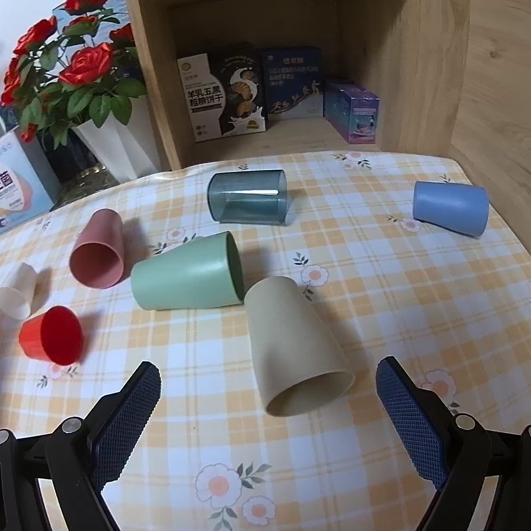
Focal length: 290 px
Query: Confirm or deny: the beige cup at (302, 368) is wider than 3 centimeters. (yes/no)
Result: yes
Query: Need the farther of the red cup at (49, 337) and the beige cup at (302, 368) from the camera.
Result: red cup
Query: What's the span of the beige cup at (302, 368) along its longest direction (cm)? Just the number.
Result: 11.9
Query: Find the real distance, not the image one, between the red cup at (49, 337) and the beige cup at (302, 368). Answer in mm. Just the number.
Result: 258
